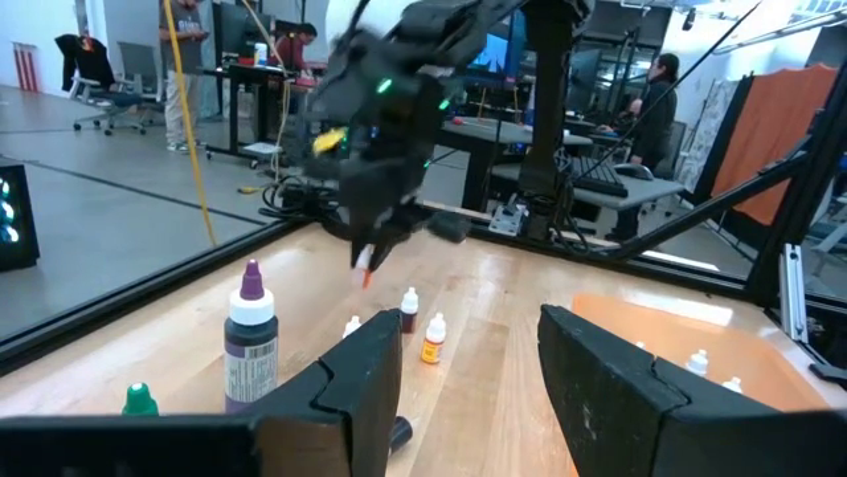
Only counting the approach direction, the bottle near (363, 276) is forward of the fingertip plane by 344 millimeters.
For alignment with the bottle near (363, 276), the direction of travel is left.
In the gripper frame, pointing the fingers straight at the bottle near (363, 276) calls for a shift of 83 millimeters left and 144 millimeters down.
